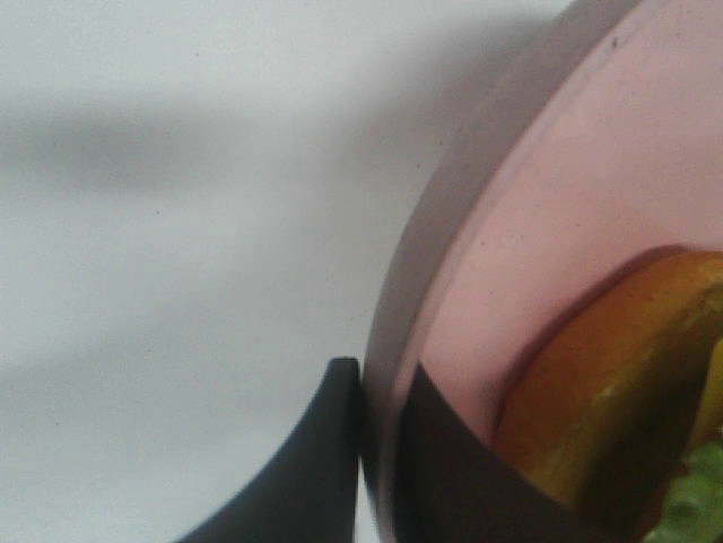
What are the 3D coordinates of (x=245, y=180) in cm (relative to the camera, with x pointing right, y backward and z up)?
(-3.6, -17.5, 2.2)

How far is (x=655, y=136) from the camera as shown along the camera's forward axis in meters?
0.126

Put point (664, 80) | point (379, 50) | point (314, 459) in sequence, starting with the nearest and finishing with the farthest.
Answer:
point (314, 459)
point (664, 80)
point (379, 50)

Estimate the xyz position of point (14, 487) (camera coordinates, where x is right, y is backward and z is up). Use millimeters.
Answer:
(-108, -176, -73)

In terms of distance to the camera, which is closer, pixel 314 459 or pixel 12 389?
pixel 314 459

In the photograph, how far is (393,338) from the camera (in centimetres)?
9.2

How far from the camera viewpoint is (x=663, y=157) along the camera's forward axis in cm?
13.1

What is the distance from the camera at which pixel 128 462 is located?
0.632 ft

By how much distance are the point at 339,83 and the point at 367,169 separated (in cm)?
3.1

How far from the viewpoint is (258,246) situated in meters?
0.185

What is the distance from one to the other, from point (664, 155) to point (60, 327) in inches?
6.56

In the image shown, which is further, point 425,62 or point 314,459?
point 425,62

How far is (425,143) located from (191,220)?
0.274ft

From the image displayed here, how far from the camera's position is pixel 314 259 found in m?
0.197

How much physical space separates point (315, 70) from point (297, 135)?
0.066ft

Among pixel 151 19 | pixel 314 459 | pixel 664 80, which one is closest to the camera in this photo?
pixel 314 459

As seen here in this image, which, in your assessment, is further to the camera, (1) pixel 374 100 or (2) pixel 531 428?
(1) pixel 374 100

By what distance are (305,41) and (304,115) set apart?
21 millimetres

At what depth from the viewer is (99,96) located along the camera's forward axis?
149mm

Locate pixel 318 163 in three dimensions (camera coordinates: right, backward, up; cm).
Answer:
(-1.4, -18.3, 2.8)

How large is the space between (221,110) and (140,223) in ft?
0.133

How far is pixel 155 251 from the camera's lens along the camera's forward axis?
0.170 meters

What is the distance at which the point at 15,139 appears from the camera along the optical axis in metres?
0.143
